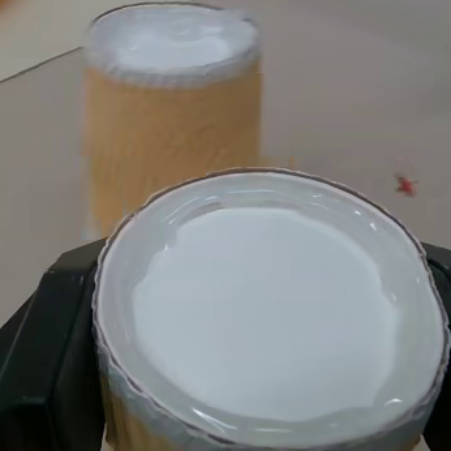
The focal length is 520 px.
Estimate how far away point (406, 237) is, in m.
0.077
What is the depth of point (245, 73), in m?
0.154
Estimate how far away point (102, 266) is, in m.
0.075
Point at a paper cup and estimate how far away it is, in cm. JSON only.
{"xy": [274, 333], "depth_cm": 6.9}
